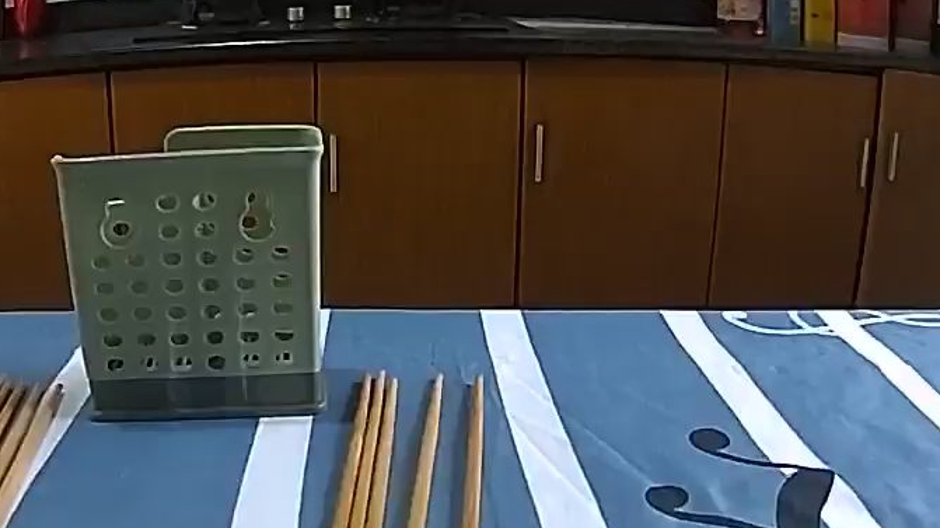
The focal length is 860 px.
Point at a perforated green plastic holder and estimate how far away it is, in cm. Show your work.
Position in the image: (191, 245)
Edge pixels: (71, 276), (319, 268)
Size in the image = sqrt((319 - 71)**2 + (276 - 268)**2) = 248 px
Real size ~ 12.7 cm
Distance from the camera = focal length * real size / size in the image = 860 * 12.7 / 248 = 44.0 cm
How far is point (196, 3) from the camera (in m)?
1.682
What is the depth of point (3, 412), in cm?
44.3
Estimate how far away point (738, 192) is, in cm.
165.6
